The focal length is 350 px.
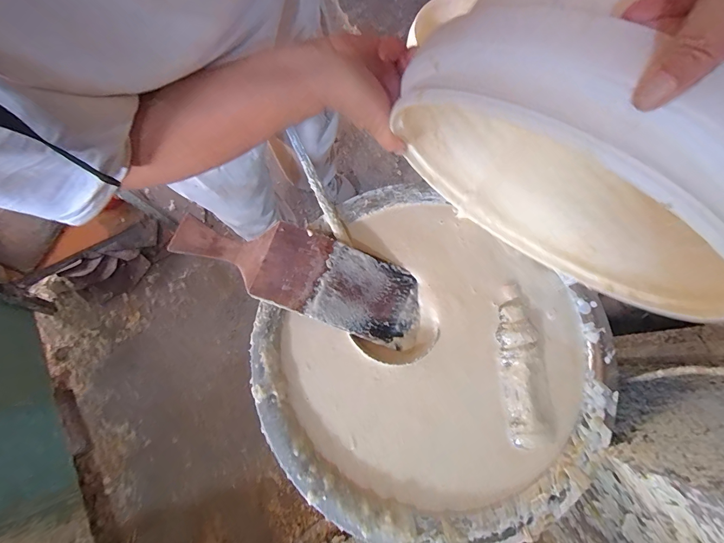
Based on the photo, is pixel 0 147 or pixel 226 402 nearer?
pixel 0 147

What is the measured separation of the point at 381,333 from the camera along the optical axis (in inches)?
17.12

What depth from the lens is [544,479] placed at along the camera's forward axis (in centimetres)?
39.1

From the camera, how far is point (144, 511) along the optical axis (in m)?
0.95

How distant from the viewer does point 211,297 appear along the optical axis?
3.535 ft

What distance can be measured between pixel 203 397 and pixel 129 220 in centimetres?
53.1

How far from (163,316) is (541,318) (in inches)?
40.95

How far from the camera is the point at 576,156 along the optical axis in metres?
0.42

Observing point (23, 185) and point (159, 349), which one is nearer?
point (23, 185)

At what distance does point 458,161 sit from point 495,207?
79 millimetres

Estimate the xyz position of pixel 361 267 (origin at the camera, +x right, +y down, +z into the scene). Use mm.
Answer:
(-1, -4, 446)

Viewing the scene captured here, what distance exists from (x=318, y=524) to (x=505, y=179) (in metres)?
0.97

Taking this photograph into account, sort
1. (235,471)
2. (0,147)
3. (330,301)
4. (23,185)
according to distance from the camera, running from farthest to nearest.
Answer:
1. (235,471)
2. (330,301)
3. (23,185)
4. (0,147)

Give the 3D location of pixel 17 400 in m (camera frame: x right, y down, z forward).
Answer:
(-0.810, 0.303, 0.821)

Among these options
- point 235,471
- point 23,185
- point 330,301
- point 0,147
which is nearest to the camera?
point 0,147

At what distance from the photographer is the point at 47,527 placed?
79.7 centimetres

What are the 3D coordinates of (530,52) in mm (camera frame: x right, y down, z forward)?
(90, -116, 186)

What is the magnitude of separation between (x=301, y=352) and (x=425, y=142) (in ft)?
0.94

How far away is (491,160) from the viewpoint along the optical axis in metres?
0.44

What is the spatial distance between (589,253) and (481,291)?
0.13 meters

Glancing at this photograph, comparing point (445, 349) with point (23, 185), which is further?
point (445, 349)

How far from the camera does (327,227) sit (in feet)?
1.51

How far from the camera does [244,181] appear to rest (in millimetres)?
600
